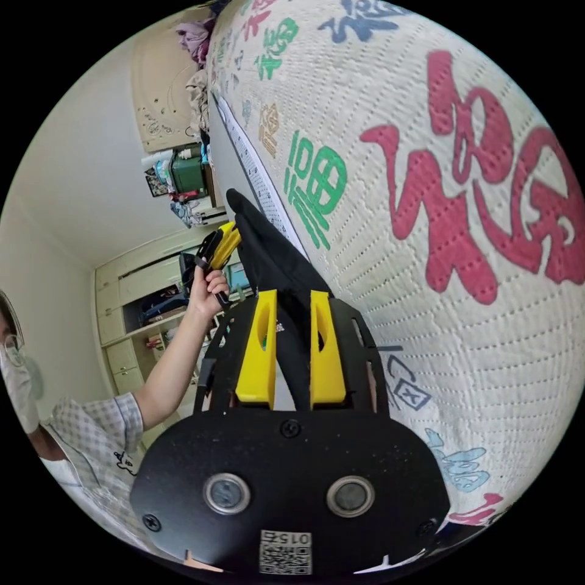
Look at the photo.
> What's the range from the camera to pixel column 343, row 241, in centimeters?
15.5 cm
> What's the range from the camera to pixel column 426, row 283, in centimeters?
9.2 cm
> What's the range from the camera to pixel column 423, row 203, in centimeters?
7.5 cm
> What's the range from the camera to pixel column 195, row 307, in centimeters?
36.4 cm
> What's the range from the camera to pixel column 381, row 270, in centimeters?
12.5 cm
